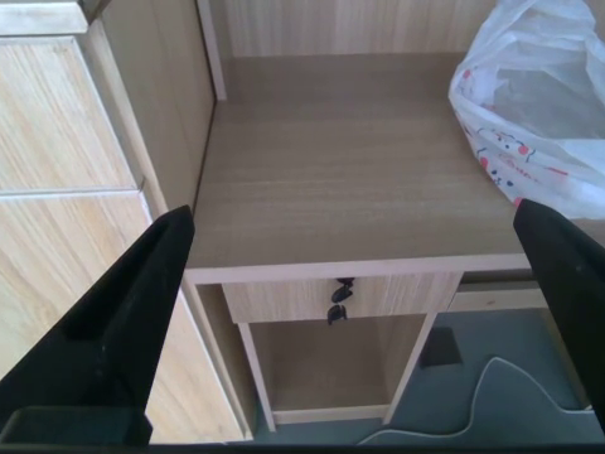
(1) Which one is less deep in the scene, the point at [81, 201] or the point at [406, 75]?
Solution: point at [81, 201]
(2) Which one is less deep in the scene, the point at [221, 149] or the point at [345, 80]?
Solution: point at [221, 149]
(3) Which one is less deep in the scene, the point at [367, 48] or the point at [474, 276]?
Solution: point at [474, 276]
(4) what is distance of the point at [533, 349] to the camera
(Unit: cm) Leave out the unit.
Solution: 111
